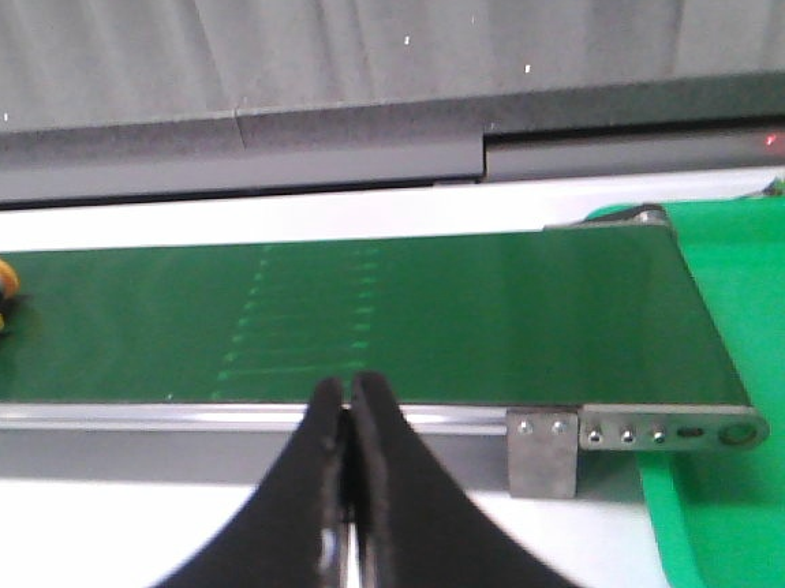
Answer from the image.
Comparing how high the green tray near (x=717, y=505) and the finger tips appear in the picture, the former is lower.
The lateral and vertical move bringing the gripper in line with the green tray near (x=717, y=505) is 17.8 centimetres right and 16.2 centimetres down.
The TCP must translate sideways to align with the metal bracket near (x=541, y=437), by 9.1 centimetres right.
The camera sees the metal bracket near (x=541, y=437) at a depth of 31.8 centimetres.
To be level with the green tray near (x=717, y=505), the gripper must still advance 16.1 centimetres.
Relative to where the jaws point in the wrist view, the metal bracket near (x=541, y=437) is 12.5 centimetres down.
